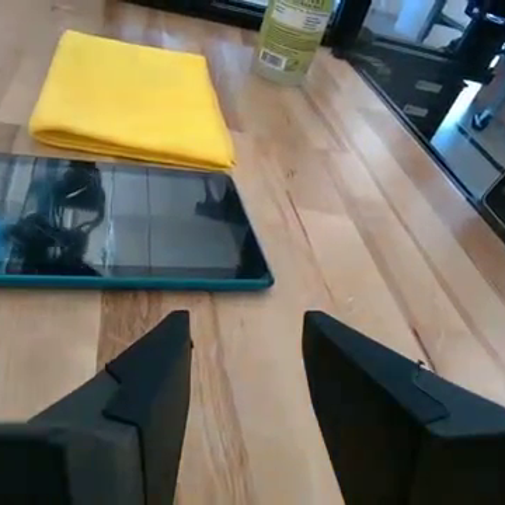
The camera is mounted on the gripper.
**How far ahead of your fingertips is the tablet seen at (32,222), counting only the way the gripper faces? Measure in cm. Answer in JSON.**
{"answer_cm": 15.4}

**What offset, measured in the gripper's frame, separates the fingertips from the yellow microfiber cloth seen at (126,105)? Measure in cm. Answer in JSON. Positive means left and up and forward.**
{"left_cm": 8.1, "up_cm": 4.5, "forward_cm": 30.4}

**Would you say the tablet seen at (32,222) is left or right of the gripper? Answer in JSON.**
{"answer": "left"}

